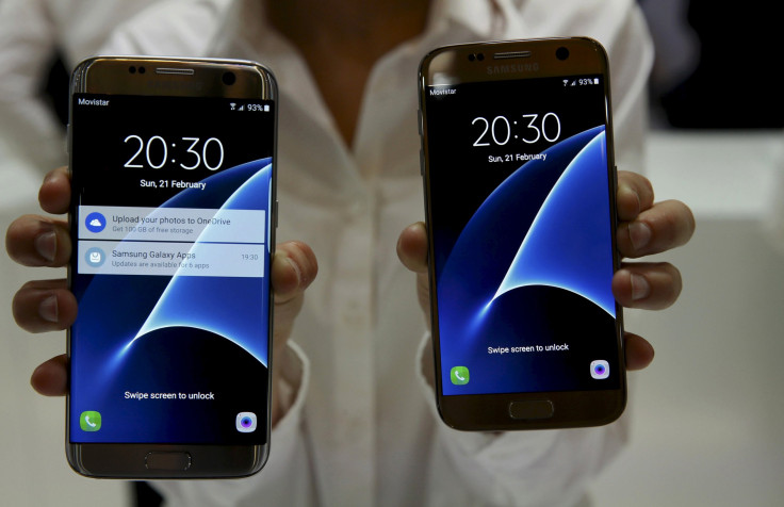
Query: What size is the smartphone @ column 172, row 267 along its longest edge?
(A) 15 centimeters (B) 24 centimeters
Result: (A) 15 centimeters
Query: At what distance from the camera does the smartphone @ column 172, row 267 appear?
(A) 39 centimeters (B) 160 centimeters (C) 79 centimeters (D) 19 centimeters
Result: (A) 39 centimeters
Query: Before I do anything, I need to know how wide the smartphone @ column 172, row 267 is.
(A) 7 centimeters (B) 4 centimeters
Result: (A) 7 centimeters
